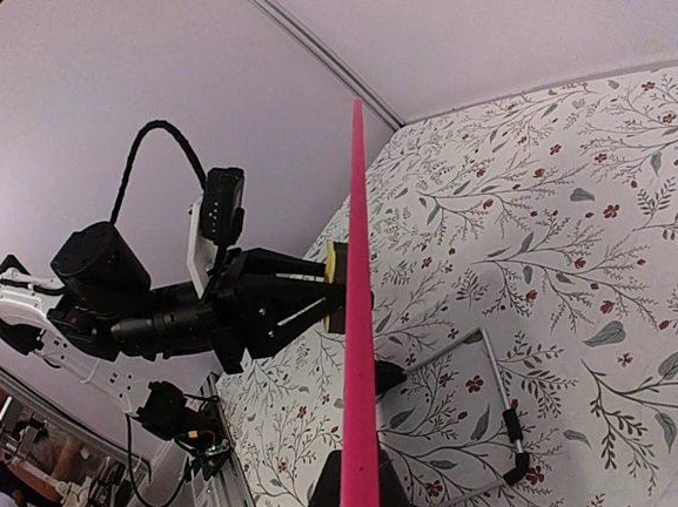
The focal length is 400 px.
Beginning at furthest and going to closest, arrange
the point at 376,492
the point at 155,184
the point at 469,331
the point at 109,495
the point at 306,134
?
1. the point at 109,495
2. the point at 306,134
3. the point at 155,184
4. the point at 469,331
5. the point at 376,492

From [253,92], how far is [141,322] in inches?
25.76

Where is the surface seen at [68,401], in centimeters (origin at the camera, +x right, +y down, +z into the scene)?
(-60.8, 32.7, 71.4)

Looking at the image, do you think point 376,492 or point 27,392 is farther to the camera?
point 27,392

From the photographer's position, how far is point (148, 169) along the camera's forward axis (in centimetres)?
74.0

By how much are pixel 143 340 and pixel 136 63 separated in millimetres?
664

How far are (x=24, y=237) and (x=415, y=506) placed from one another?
0.822m

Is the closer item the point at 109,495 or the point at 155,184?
the point at 155,184

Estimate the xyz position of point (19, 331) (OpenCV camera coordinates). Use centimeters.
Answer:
(-42.7, 10.1, 41.0)

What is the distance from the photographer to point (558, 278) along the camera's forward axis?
0.313m

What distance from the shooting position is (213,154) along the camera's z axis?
79.2 cm

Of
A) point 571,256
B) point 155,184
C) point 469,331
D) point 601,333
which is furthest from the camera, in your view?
point 155,184

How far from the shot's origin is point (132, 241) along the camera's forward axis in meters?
0.741

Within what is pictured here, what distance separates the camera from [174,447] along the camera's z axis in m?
0.752

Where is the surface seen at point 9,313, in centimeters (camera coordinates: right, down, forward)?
(-39.8, 7.0, 36.8)

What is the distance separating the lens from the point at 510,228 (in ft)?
1.326

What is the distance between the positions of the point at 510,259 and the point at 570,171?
0.404 feet

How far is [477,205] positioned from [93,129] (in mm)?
724

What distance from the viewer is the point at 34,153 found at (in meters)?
0.631

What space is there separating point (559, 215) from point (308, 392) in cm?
37.5

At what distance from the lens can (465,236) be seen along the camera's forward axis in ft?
1.504

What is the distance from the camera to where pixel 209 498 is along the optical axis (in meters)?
0.516

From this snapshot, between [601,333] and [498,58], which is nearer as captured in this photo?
[601,333]
